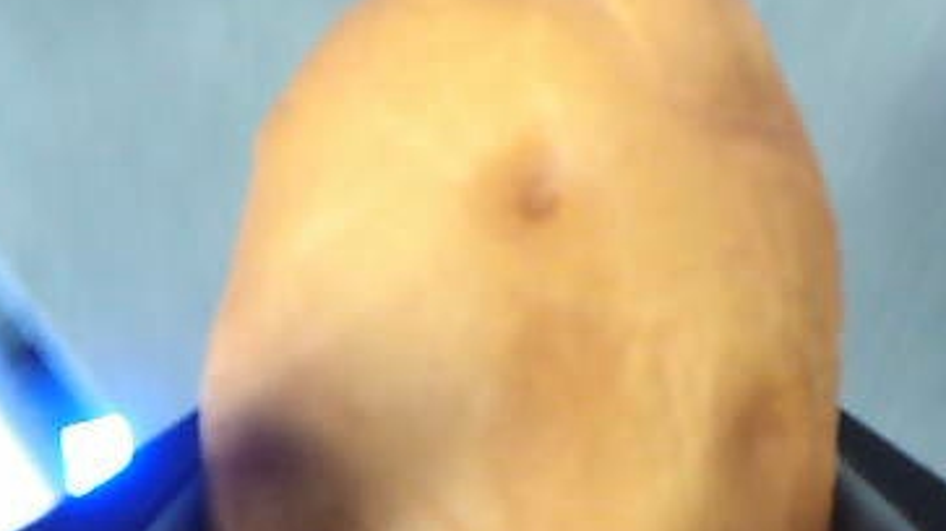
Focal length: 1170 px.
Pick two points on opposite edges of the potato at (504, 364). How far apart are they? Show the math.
Real size ≈ 5.4 cm
Endpoints: (207, 364), (840, 364)
Size in pixels = 840 - 207 = 633 px
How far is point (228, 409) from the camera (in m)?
0.097
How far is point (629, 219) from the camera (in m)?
0.090
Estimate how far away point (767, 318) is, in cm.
9.2
